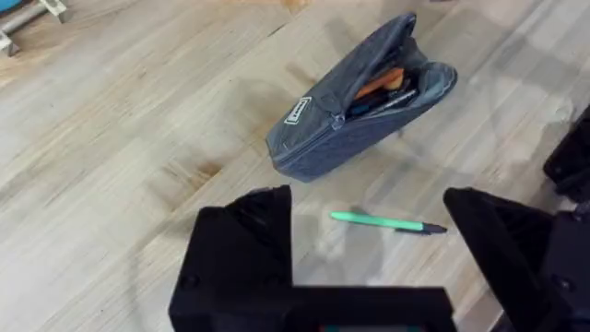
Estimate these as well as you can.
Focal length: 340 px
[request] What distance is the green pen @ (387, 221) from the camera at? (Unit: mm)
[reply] 402 millimeters
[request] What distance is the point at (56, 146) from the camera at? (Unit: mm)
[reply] 364 millimeters
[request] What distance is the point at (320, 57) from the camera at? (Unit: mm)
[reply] 440 millimeters
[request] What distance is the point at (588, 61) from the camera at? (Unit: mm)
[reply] 515 millimeters
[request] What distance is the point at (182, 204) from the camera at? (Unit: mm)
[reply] 373 millimeters
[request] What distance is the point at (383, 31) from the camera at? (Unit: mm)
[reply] 338 millimeters
